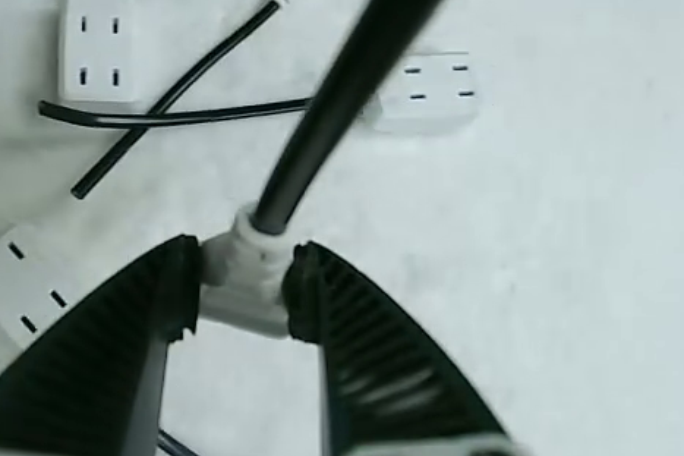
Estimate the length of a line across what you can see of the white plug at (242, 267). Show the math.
True span ≈ 1.6 cm
Edge pixels: (204, 265), (286, 271)
Span in pixels = √((286 - 204)² + (271 - 265)²) = 82 px
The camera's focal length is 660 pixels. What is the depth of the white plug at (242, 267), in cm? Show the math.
Distance from the camera = focal length · true span / span in pixels = 660 · 1.6 / 82 = 12.9 cm
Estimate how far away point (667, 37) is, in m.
0.34
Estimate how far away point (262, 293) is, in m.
0.13
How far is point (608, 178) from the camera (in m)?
0.30
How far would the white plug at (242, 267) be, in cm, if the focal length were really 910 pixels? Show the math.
Distance from the camera = focal length · true span / span in pixels = 910 · 1.6 / 82 = 17.8 cm
